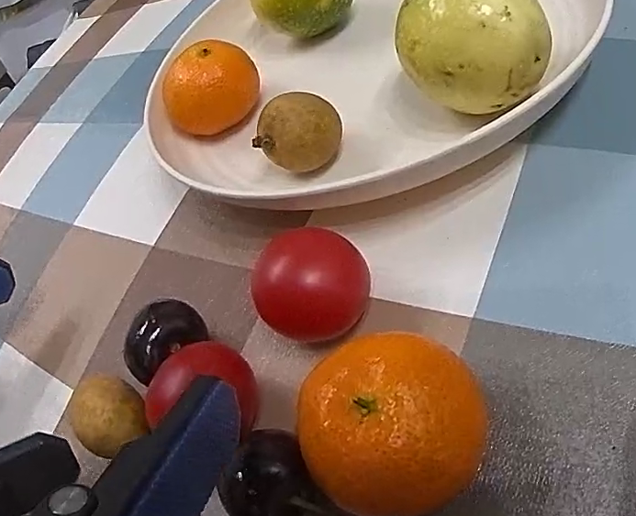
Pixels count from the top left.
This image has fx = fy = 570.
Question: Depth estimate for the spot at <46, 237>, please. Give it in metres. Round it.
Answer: 0.26

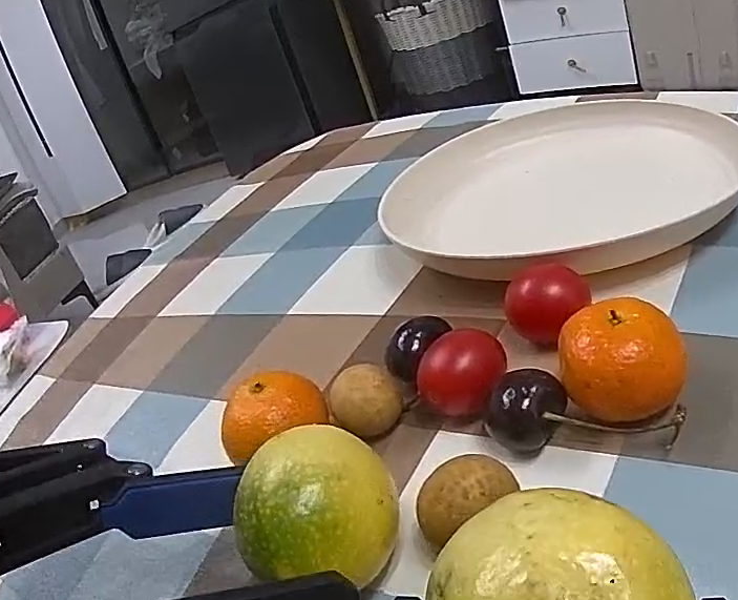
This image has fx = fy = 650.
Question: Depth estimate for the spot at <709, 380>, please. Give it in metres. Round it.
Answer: 0.19

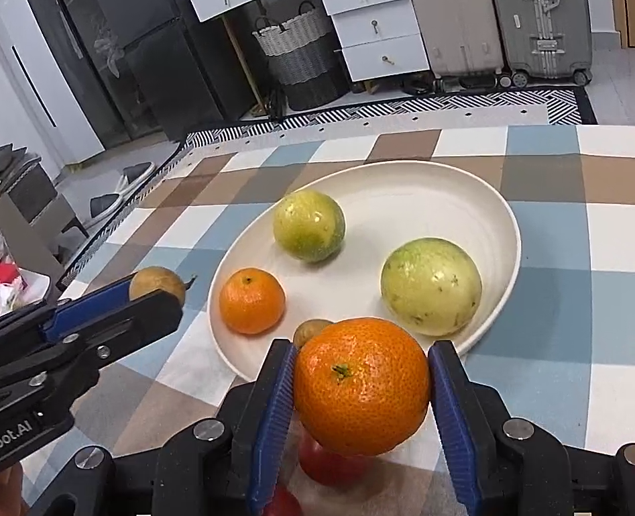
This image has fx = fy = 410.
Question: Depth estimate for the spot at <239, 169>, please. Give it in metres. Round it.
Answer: 0.47

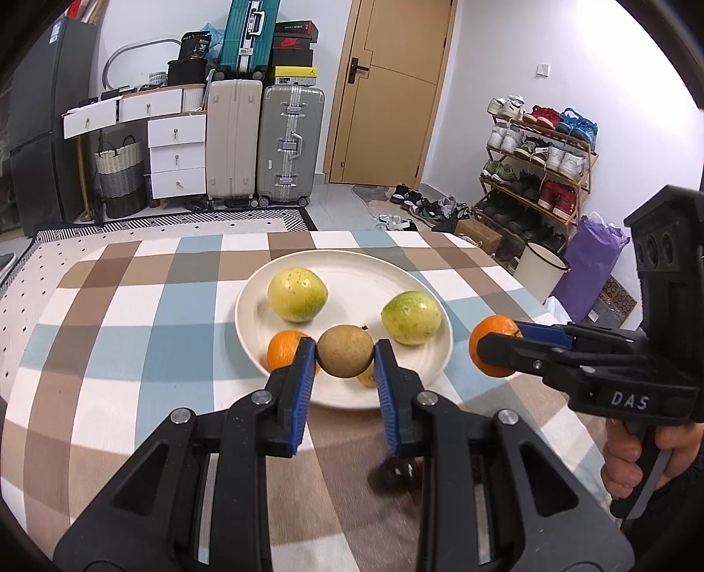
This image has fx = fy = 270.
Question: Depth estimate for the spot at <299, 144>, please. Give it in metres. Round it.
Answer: 1.37

